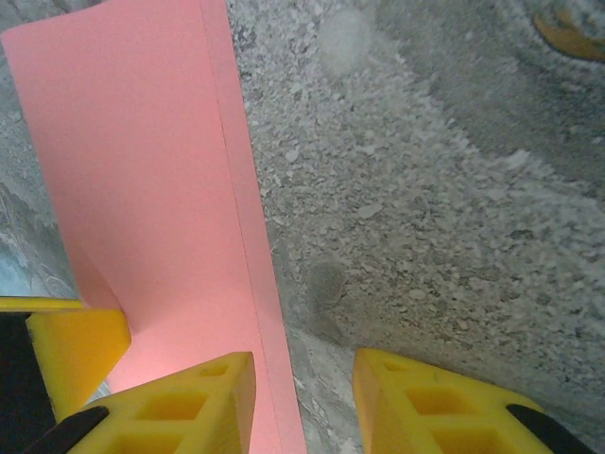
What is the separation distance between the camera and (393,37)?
0.221ft

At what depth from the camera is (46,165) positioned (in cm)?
17.0

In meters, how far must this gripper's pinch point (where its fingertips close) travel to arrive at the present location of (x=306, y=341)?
0.010

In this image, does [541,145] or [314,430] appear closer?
[541,145]

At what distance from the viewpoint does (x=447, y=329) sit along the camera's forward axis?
77mm

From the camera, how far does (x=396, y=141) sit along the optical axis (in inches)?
2.85

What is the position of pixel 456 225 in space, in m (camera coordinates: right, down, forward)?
(0.029, 0.000, 0.070)

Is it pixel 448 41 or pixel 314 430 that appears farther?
pixel 314 430

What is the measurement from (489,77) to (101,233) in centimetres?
15.3

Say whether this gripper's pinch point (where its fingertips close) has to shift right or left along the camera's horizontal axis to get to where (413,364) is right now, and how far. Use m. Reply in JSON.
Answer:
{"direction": "right", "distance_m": 0.023}

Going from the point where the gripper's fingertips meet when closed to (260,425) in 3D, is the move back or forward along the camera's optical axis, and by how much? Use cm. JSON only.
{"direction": "forward", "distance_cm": 3.3}

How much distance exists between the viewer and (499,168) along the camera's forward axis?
0.207 feet

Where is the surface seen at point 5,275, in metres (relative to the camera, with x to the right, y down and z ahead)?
(-0.215, 0.035, 0.264)

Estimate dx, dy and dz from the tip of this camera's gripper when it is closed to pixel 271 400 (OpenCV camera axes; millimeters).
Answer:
(-11, 21, 25)

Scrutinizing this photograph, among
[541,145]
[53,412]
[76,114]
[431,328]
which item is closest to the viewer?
[541,145]

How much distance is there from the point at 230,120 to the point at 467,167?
6.0cm

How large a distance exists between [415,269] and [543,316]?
2.4cm

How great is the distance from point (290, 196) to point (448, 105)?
0.136 feet

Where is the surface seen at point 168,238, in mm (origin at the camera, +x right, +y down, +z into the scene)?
(-47, 4, 128)

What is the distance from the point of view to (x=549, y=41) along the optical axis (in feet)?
0.180

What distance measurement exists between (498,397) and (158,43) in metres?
0.119

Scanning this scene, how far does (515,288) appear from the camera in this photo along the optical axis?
6.7 cm

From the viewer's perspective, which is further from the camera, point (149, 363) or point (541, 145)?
point (149, 363)

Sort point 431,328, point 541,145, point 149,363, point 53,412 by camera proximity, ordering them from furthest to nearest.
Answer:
point 149,363 > point 53,412 > point 431,328 > point 541,145

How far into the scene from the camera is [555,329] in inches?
2.55

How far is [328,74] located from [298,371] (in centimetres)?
8.0

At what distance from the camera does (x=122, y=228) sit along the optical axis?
144 mm
